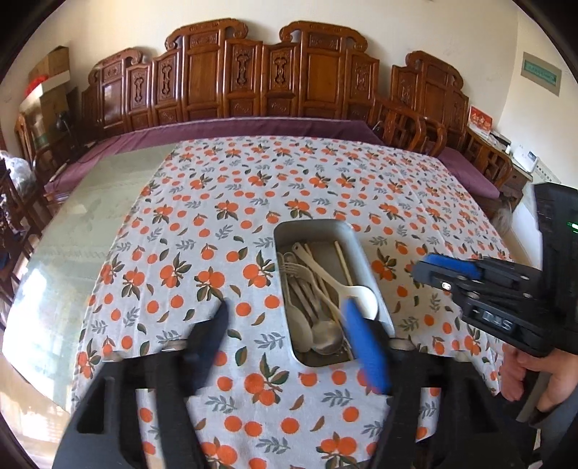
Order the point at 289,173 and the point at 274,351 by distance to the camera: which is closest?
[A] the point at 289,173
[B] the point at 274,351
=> [B]
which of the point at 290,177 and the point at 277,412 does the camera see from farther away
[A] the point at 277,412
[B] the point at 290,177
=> [B]
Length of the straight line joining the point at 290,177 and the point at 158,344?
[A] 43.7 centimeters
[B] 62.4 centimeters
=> [A]
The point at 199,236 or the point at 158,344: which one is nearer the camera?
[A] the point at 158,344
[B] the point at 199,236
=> [A]
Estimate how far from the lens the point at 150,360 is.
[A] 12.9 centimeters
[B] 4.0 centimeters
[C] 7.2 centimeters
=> [C]
